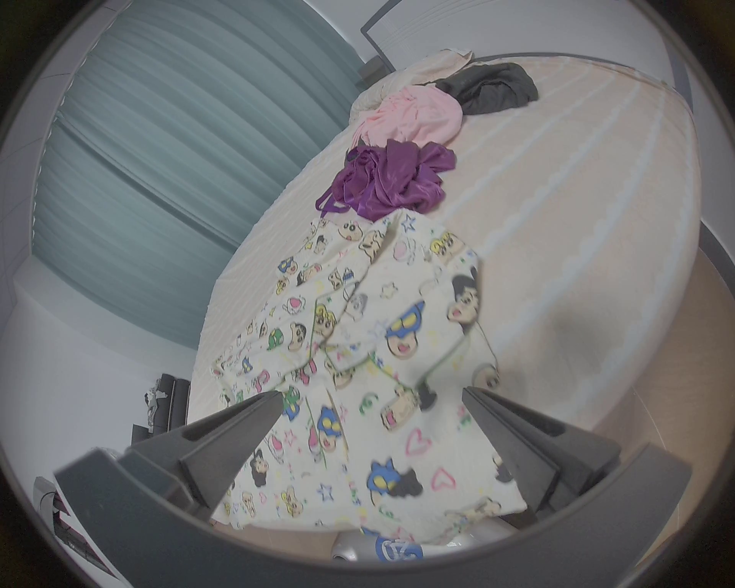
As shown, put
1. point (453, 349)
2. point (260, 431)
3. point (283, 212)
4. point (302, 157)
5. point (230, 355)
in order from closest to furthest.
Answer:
point (260, 431) → point (453, 349) → point (230, 355) → point (283, 212) → point (302, 157)

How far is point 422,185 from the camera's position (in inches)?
9.15

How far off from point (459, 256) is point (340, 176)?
12.33 inches

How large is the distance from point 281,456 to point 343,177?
482 millimetres

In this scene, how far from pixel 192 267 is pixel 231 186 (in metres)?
0.780

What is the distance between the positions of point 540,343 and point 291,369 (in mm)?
296

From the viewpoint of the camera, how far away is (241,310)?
0.566 metres

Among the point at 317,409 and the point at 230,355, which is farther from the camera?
the point at 230,355

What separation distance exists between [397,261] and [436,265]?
0.059 meters

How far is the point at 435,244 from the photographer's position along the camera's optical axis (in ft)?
0.686

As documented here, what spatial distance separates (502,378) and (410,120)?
1.343 ft

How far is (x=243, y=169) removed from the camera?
1120 millimetres

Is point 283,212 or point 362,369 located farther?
point 283,212

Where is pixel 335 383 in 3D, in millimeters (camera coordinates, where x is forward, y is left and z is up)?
(212, 36, -101)

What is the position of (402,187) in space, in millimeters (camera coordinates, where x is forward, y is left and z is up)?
(241, -46, 141)

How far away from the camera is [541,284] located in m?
0.133

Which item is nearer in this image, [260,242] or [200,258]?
[260,242]

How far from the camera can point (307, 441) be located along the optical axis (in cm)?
20.1

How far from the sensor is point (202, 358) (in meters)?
0.726

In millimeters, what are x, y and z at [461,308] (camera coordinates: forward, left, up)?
(155, -78, -11)

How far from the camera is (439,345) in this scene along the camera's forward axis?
154 mm

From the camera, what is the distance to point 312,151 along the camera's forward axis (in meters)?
1.211

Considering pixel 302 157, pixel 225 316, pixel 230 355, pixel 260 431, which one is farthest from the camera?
pixel 302 157
